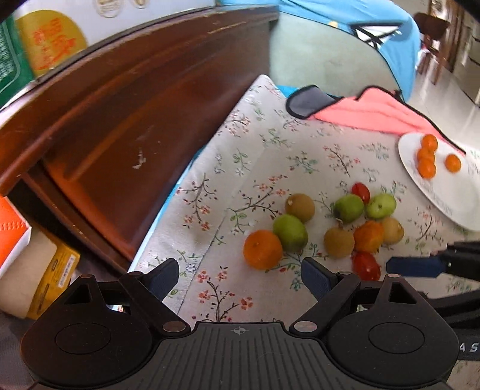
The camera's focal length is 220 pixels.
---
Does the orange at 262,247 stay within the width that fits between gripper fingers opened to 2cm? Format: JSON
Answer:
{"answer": false}
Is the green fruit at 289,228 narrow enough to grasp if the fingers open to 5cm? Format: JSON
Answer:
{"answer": true}
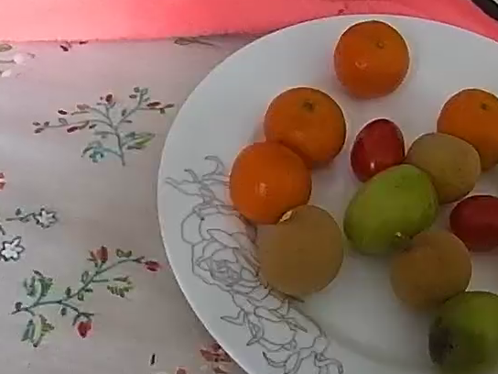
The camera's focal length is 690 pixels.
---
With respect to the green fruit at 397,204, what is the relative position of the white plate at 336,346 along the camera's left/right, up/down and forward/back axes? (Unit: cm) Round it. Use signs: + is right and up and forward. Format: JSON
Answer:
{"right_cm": -2, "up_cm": -5, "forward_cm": -1}
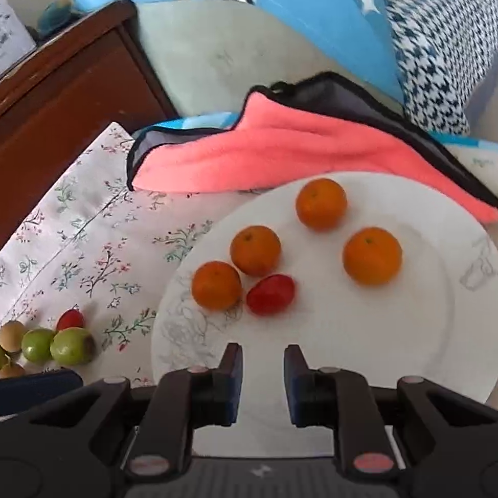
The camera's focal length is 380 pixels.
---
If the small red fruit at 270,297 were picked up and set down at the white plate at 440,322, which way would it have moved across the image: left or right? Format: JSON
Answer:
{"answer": "right"}
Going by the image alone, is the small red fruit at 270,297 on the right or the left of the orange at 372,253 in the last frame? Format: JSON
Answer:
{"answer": "left"}
